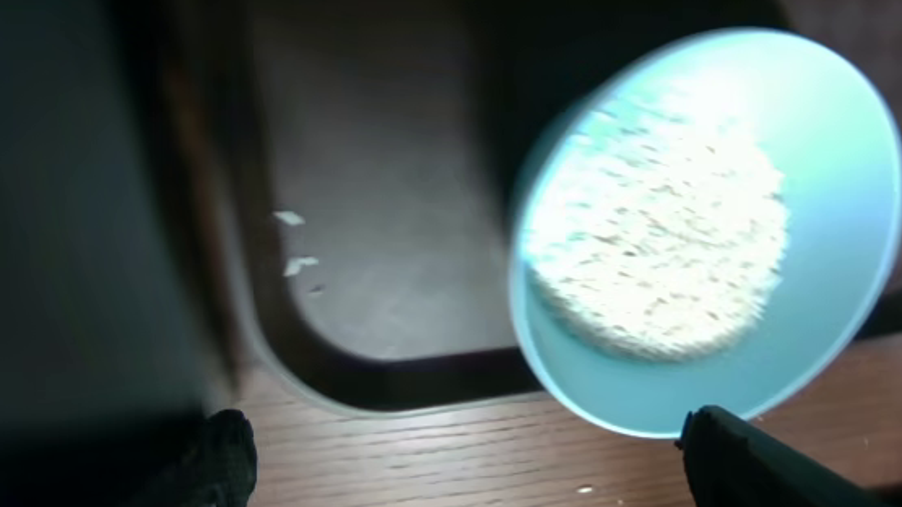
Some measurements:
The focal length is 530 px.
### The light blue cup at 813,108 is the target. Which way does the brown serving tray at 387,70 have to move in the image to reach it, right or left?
right

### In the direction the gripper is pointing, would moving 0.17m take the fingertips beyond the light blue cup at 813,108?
yep

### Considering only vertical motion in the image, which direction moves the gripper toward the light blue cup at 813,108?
up

